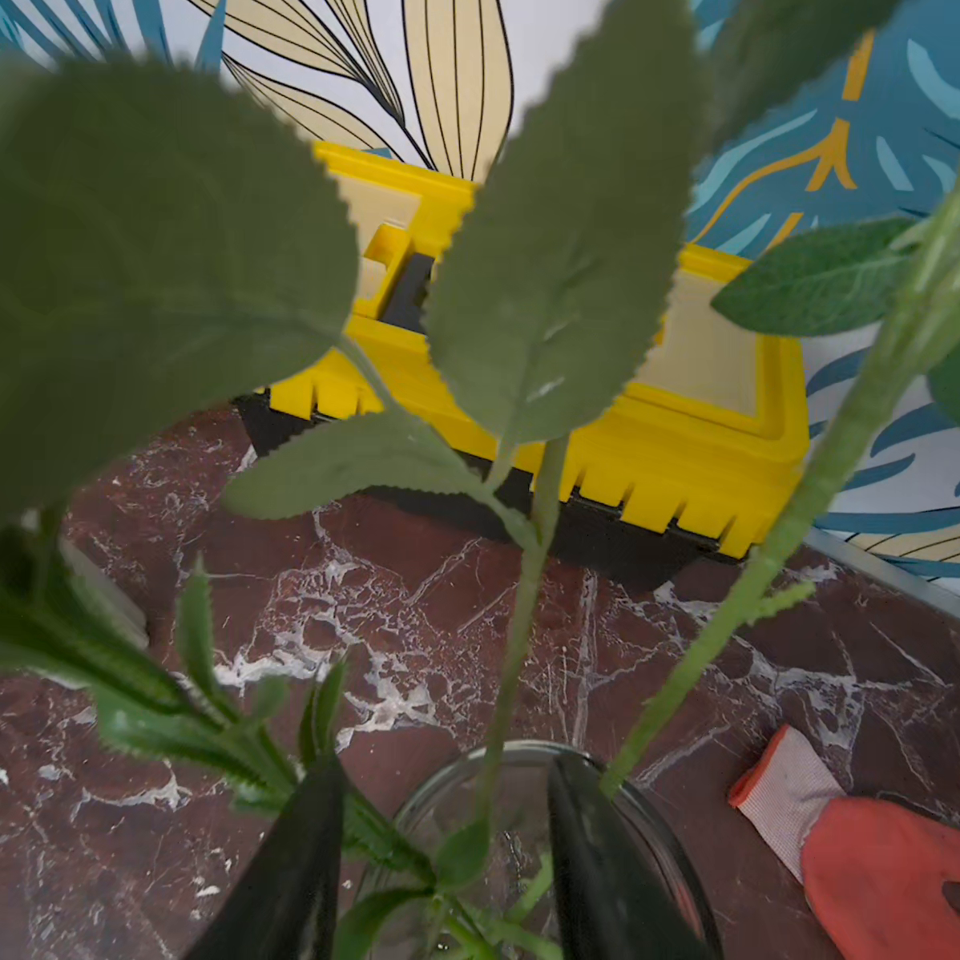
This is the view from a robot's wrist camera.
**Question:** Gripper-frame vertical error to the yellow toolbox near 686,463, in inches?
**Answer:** 1.3 inches down

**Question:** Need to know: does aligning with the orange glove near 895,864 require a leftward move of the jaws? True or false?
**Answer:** false

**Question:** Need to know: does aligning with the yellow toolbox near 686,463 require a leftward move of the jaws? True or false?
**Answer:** false

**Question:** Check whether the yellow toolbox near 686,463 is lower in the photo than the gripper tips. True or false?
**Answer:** false

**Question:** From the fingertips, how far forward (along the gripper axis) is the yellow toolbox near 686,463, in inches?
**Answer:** about 7.5 inches

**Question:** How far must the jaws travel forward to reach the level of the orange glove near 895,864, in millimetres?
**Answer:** about 141 millimetres

